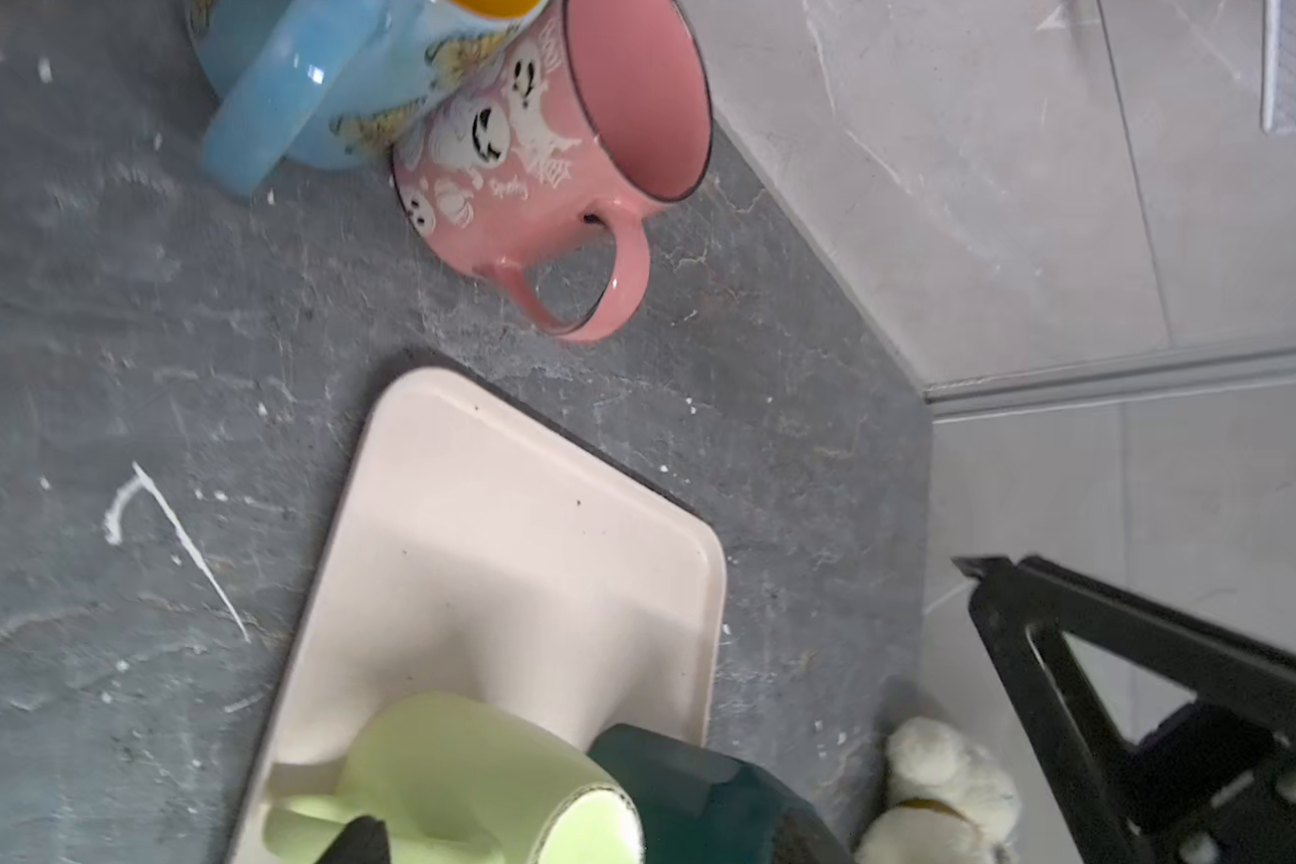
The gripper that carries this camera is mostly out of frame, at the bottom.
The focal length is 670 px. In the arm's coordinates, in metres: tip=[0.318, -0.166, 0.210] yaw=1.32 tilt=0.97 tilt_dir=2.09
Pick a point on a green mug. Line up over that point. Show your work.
Green mug: at (514, 825)
Going straight down, the gripper lands at: (171, 696)
Offset right in the picture ~ 0.072 m
Offset up in the picture ~ -0.034 m
Picture right, in the arm's axes = (cos(yaw), sin(yaw)) = (cos(1.32), sin(1.32)) = (0.248, 0.969)
Picture up, in the arm's axes = (-sin(yaw), cos(yaw)) = (-0.969, 0.248)
Move = offset right * picture right + offset up * picture up = 0.072 * (0.248, 0.969) + (-0.034) * (-0.969, 0.248) = (0.051, 0.061) m
Target = tip + move = (0.318, -0.166) + (0.051, 0.061) = (0.369, -0.105) m
Length of the move = sqrt(0.051**2 + 0.061**2) = 0.080 m
Lined up before moving (within 0.02 m)? 0.080 >= 0.02, so no
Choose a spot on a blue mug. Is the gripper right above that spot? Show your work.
Blue mug: at (347, 9)
Going straight down, the gripper lands at: (171, 696)
Offset right in the picture ~ 0.000 m
Offset up in the picture ~ 0.180 m
Picture right, in the arm's axes = (cos(yaw), sin(yaw)) = (cos(1.32), sin(1.32)) = (0.248, 0.969)
Picture up, in the arm's axes = (-sin(yaw), cos(yaw)) = (-0.969, 0.248)
Move = offset right * picture right + offset up * picture up = 0.000 * (0.248, 0.969) + 0.180 * (-0.969, 0.248) = (-0.174, 0.045) m
Target = tip + move = (0.318, -0.166) + (-0.174, 0.045) = (0.144, -0.121) m
Length of the move = sqrt((-0.174)**2 + 0.045**2) = 0.180 m
Lined up (within 0.02 m)? 0.180 >= 0.02, so no
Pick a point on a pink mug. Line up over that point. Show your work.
Pink mug: at (573, 133)
Going straight down, the gripper lands at: (171, 696)
Offset right in the picture ~ 0.080 m
Offset up in the picture ~ 0.180 m
Picture right, in the arm's axes = (cos(yaw), sin(yaw)) = (cos(1.32), sin(1.32)) = (0.248, 0.969)
Picture up, in the arm's axes = (-sin(yaw), cos(yaw)) = (-0.969, 0.248)
Move = offset right * picture right + offset up * picture up = 0.080 * (0.248, 0.969) + 0.180 * (-0.969, 0.248) = (-0.155, 0.122) m
Target = tip + move = (0.318, -0.166) + (-0.155, 0.122) = (0.163, -0.044) m
Length of the move = sqrt((-0.155)**2 + 0.122**2) = 0.197 m
Lined up before moving (within 0.02 m)? 0.197 >= 0.02, so no
